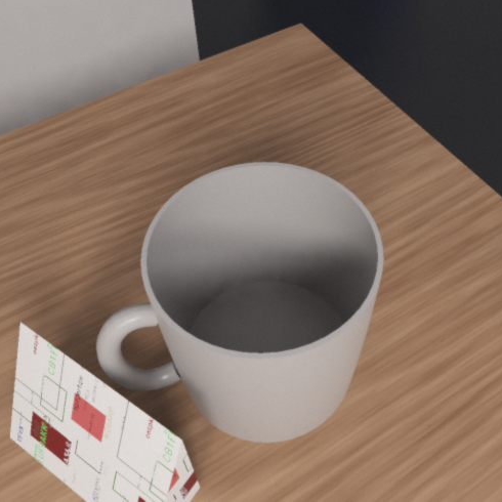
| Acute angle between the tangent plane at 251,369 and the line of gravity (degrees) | 1 |
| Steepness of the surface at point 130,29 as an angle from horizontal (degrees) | 90 |
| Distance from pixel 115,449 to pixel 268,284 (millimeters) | 123 |
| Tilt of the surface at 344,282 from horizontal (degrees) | 87 |
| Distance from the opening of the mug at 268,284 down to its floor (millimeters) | 90 |
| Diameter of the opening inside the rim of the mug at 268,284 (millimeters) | 94 |
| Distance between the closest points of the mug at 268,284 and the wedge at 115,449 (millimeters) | 6 |
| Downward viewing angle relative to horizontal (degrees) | 54 |
